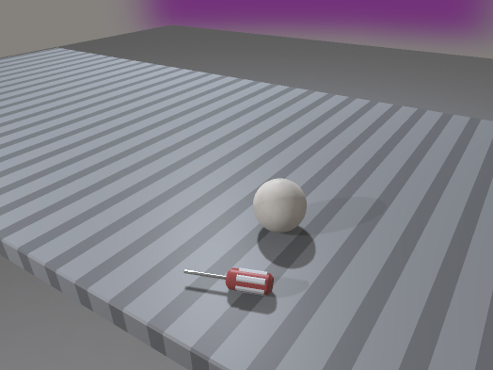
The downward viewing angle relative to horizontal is 29 deg.
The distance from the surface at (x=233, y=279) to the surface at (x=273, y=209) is 86 mm.
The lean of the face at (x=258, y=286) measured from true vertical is 22 deg.
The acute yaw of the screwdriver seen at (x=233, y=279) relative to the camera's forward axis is 74 deg.
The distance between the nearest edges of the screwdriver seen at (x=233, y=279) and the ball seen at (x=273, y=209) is 63 mm.
